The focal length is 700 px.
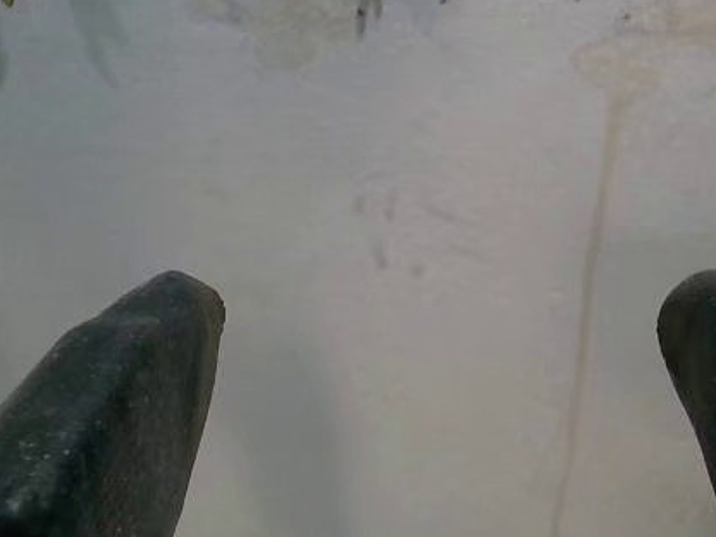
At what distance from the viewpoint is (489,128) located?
0.494 metres

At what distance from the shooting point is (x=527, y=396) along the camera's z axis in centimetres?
60.8

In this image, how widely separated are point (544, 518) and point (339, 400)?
24.8 cm

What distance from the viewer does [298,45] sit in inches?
18.62

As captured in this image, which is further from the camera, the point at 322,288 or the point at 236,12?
the point at 322,288

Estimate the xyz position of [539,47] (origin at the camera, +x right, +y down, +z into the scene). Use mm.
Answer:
(122, -150, 465)

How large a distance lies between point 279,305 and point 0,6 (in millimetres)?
285

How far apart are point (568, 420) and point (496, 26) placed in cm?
35.1

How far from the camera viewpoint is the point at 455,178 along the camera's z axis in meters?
0.515

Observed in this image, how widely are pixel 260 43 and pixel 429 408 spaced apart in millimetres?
339

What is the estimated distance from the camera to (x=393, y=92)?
485 mm

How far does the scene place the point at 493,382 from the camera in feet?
1.981

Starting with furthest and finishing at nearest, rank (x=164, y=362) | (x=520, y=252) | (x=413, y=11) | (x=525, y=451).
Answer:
(x=525, y=451), (x=520, y=252), (x=413, y=11), (x=164, y=362)

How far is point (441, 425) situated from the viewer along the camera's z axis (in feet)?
2.067

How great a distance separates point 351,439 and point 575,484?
0.723ft

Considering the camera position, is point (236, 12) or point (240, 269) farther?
point (240, 269)

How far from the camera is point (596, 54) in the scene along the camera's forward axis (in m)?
0.464

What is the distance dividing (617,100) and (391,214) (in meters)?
0.182

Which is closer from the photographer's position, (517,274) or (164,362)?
(164,362)

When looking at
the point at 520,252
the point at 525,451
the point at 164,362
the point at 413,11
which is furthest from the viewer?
the point at 525,451

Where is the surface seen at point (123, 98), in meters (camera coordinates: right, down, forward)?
(-0.165, -0.119, 0.499)

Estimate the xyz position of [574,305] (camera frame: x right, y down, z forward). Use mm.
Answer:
(175, 30, 561)

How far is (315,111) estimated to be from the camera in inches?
19.50
